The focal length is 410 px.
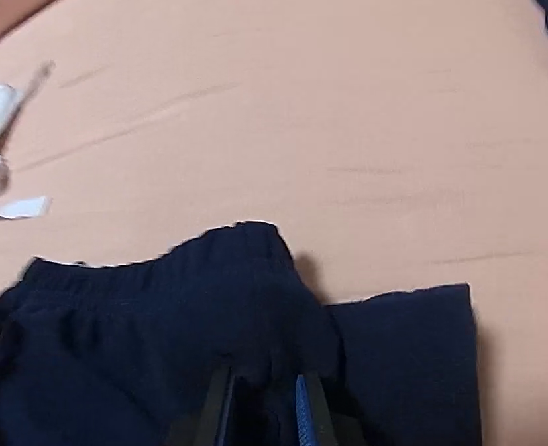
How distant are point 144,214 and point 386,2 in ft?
0.74

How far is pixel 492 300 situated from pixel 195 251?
116 millimetres

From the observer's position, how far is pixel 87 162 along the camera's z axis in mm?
275

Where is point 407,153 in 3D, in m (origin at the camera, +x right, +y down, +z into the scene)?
(0.062, -0.034, 0.182)

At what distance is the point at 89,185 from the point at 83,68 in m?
0.21

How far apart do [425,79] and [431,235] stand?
0.326 ft

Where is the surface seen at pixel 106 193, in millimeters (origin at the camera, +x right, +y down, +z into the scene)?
(-107, -21, 245)

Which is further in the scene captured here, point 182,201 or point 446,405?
point 182,201

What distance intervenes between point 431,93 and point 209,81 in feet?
0.49

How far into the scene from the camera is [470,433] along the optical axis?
103 mm

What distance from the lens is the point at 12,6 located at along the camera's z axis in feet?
2.17

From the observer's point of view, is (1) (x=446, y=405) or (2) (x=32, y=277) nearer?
(1) (x=446, y=405)

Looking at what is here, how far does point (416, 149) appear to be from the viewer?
7.15 inches

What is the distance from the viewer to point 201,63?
28.9 centimetres

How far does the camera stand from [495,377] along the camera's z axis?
4.68 inches

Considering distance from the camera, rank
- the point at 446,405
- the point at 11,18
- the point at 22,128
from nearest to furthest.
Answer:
the point at 446,405 → the point at 22,128 → the point at 11,18

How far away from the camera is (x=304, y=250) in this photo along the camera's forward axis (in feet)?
0.57

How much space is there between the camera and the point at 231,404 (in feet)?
0.33

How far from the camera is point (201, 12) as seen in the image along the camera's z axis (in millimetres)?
346

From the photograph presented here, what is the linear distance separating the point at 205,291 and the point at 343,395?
6.0 centimetres

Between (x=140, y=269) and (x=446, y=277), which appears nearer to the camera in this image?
(x=446, y=277)

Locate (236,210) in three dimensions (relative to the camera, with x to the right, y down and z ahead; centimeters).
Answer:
(-1.8, -0.6, 19.8)

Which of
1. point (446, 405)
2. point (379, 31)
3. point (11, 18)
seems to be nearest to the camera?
point (446, 405)
